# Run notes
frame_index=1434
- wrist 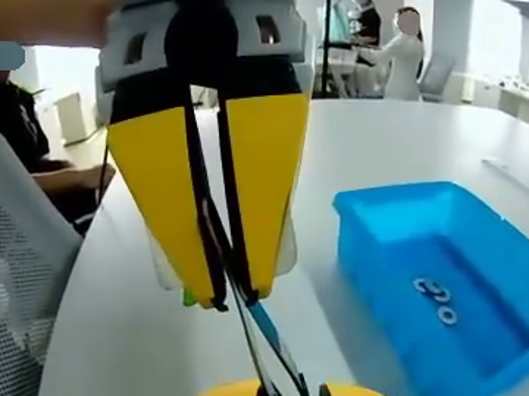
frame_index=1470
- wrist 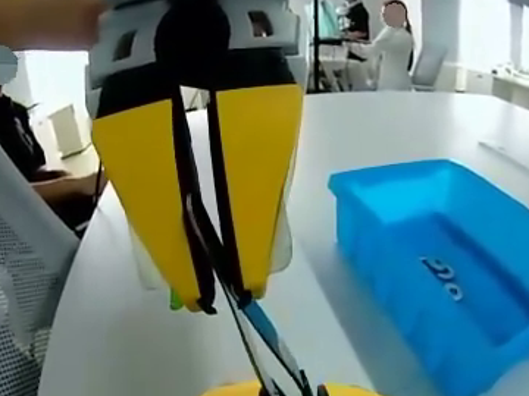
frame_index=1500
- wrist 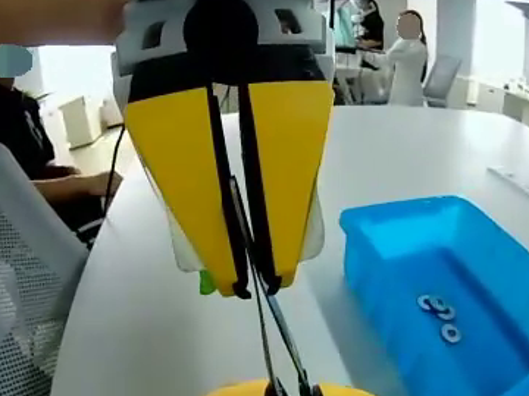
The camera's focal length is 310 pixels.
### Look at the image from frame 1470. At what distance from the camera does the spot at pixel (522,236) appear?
16.2 centimetres

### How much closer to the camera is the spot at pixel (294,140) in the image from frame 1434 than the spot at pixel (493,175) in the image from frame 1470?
24.2 centimetres

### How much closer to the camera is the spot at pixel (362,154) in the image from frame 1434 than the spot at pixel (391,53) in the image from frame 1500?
137.8 centimetres

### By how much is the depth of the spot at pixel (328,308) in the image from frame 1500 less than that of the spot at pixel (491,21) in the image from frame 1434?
290.7 centimetres

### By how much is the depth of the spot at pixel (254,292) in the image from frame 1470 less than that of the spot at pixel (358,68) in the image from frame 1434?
209.2 centimetres

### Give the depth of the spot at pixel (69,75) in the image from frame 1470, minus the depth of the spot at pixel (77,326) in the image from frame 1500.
320.3 centimetres

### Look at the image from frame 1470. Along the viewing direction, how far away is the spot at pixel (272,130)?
7.2 centimetres

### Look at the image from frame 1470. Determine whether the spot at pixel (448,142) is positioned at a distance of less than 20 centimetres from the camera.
no

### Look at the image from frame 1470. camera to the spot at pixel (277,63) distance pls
8.3 centimetres

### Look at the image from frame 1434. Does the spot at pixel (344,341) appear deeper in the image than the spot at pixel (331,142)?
no

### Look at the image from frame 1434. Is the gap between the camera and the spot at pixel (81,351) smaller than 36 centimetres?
yes

